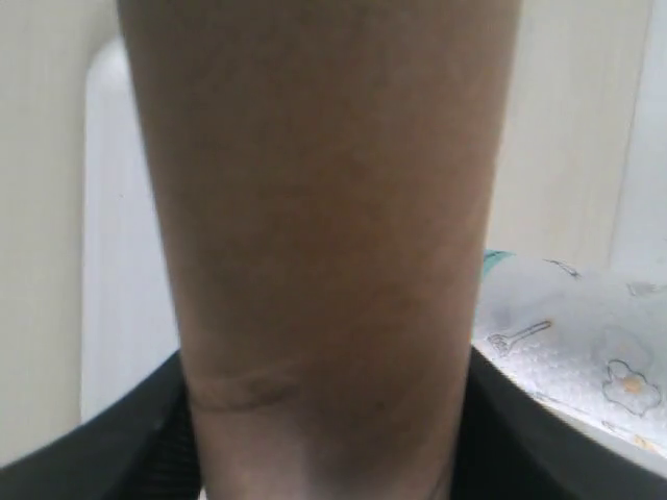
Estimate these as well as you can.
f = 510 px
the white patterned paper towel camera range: 9.8 inches
